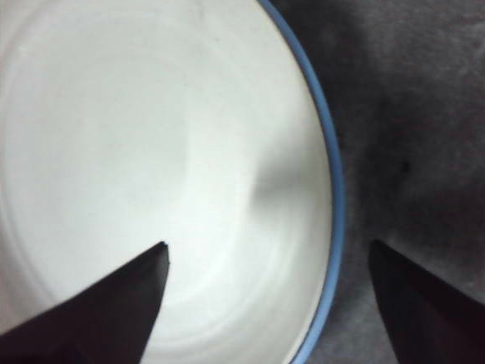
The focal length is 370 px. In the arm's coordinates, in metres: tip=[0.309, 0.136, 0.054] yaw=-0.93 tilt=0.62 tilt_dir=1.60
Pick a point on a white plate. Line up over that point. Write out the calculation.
White plate: pixel (153, 131)
Spot straight below the gripper: (294, 242)
Gap right in the picture ~ -0.070 m
Gap up in the picture ~ 0.042 m
Picture right, in the arm's axes = (cos(yaw), sin(yaw)) = (cos(-0.93), sin(-0.93)) = (0.598, -0.802)
Picture up, in the arm's axes = (-sin(yaw), cos(yaw)) = (0.802, 0.598)
Move = gap right * picture right + gap up * picture up = -0.070 * (0.598, -0.802) + 0.042 * (0.802, 0.598) = (-0.008, 0.081) m
Target = tip + move = (0.309, 0.136) + (-0.008, 0.081) = (0.301, 0.217) m
Length of the move = sqrt((-0.008)**2 + 0.081**2) = 0.081 m
Lined up to begin with (within 0.02 m)? 0.081 >= 0.02, so no
